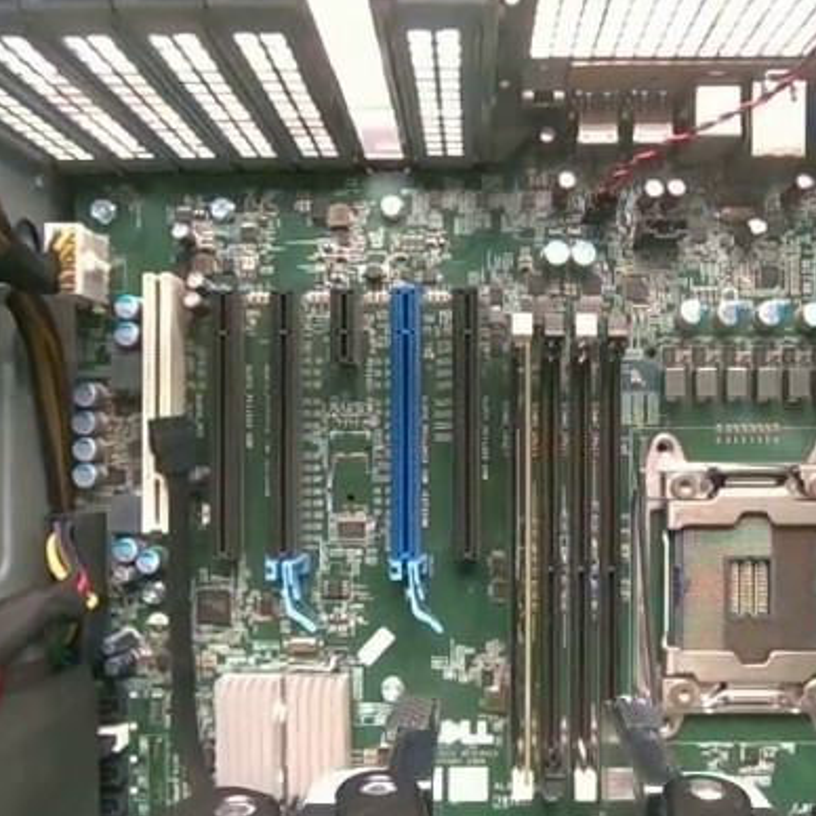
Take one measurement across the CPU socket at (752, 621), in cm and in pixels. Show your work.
Physical span ≈ 8.5 cm
Edge pixels: (752, 463), (752, 714)
Span in pixels = 714 − 463 = 251 px
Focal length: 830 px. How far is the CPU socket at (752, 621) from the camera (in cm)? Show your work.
Depth = focal length × physical span / span in pixels = 830 × 8.5 / 251 = 28.1 cm
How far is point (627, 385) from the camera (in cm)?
28.5
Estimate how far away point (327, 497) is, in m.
0.287
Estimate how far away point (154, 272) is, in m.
0.288
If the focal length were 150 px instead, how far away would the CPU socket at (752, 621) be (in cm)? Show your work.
Depth = focal length × physical span / span in pixels = 150 × 8.5 / 251 = 5.1 cm
